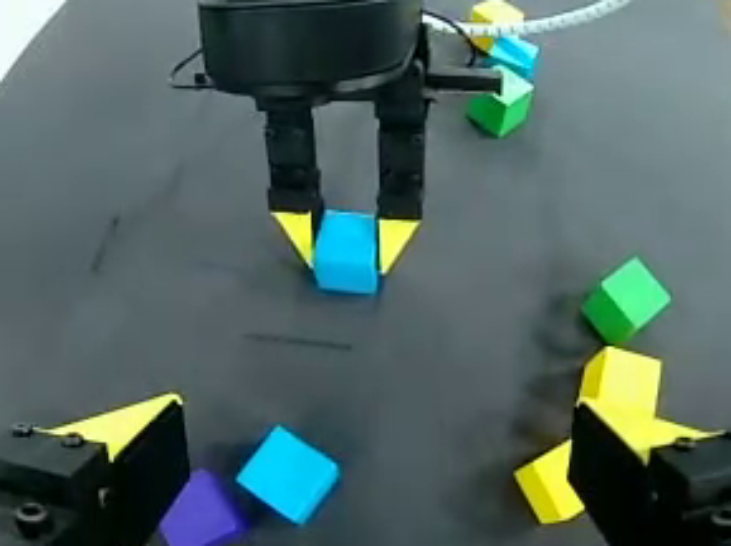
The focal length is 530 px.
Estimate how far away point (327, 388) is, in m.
0.24
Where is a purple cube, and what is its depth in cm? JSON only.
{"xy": [203, 516], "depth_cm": 18.0}
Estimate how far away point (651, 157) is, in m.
0.34
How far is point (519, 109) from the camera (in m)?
0.33
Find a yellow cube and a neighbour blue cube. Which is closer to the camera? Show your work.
Yellow cube: at (545, 489), depth ≈ 19.3 cm
Neighbour blue cube: at (347, 236), depth ≈ 26.4 cm
Depths: 19.3 < 26.4
Closer: yellow cube
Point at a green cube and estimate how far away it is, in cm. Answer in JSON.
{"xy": [631, 294], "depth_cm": 24.2}
